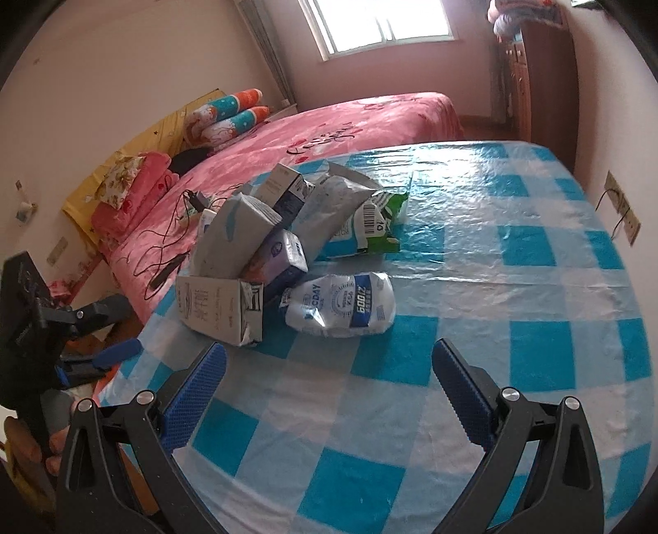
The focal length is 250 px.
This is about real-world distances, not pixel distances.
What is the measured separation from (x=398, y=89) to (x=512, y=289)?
8.514 ft

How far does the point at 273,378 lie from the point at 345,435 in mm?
76

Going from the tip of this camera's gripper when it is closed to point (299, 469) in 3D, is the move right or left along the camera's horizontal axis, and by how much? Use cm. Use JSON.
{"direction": "left", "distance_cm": 2.3}

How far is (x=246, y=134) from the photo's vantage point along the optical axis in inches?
71.84

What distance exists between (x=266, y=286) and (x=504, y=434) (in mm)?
203

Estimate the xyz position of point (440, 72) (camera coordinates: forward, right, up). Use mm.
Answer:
(1619, 994, 1823)

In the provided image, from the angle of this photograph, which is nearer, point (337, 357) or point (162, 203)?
point (337, 357)

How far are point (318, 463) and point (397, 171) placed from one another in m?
0.366

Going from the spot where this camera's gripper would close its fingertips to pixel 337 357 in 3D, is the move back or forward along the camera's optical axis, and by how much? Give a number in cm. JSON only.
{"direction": "forward", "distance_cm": 5.5}

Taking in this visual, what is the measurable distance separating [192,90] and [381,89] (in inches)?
75.32

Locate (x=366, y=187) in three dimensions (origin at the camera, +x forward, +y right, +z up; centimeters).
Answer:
(25.0, 3.6, 8.7)

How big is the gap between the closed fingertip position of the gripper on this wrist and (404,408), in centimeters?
7.1

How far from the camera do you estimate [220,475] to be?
5.34 inches

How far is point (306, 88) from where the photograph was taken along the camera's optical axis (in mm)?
2367

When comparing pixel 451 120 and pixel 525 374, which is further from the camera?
pixel 451 120

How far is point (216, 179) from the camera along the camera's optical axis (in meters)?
1.083

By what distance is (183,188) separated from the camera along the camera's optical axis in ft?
4.279

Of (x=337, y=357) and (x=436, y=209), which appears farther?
(x=436, y=209)

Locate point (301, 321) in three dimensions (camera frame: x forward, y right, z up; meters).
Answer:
(0.194, -0.024, -0.038)

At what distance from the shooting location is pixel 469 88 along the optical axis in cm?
159.2

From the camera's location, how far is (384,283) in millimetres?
193

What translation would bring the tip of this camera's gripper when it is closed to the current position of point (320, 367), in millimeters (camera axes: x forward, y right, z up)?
(54, -9, -36)

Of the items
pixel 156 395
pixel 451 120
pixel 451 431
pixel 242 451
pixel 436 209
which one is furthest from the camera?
pixel 451 120

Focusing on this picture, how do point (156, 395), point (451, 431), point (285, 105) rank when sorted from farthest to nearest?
point (285, 105) → point (451, 431) → point (156, 395)

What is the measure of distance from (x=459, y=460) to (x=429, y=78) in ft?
8.671

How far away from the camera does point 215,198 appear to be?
0.834m

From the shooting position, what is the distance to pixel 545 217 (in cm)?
19.6
